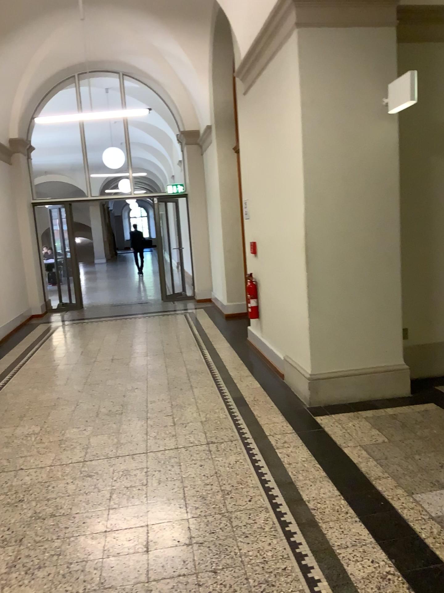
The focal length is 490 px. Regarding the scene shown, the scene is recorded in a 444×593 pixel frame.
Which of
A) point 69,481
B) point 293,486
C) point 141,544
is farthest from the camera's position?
point 69,481

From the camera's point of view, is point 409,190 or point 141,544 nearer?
point 141,544

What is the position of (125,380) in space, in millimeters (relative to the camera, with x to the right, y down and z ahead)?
(-954, 827, 4773)

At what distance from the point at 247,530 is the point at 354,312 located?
201 cm

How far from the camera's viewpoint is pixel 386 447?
303 cm

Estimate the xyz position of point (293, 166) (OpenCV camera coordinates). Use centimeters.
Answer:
(53, -96, 368)

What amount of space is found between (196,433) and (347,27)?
3.10 metres

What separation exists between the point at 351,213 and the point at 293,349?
1.22 meters

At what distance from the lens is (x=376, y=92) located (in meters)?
3.64

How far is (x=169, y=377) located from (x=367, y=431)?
6.89ft

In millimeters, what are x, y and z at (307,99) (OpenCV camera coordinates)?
(614, -1412, 3557)

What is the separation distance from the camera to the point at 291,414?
3650 millimetres

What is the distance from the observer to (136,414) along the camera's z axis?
3.87 metres

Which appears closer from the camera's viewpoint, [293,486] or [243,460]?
[293,486]

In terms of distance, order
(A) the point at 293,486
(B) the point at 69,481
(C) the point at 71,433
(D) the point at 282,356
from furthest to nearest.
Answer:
(D) the point at 282,356 > (C) the point at 71,433 > (B) the point at 69,481 > (A) the point at 293,486

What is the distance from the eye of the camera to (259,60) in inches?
171

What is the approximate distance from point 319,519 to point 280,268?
8.04ft

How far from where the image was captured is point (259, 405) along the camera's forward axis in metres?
3.86

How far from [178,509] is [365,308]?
6.98 ft

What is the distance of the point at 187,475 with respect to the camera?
2.86 metres

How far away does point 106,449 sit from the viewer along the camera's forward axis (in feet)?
10.8

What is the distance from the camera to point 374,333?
3875 mm
